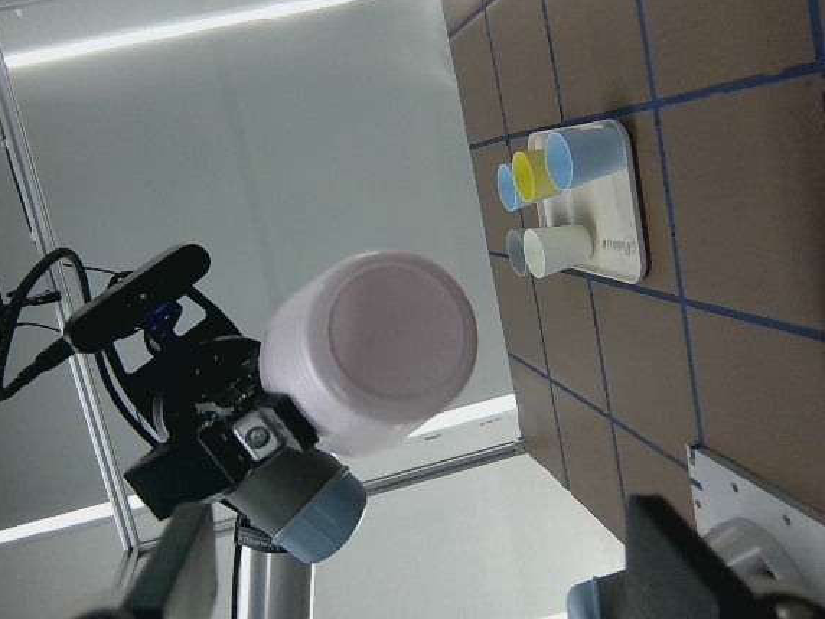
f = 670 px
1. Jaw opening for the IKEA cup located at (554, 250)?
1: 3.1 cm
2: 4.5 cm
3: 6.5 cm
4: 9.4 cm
3
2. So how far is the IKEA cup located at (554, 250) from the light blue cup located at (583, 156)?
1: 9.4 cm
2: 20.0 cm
2
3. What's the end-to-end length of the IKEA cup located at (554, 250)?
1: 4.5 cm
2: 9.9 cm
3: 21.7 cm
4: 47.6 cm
2
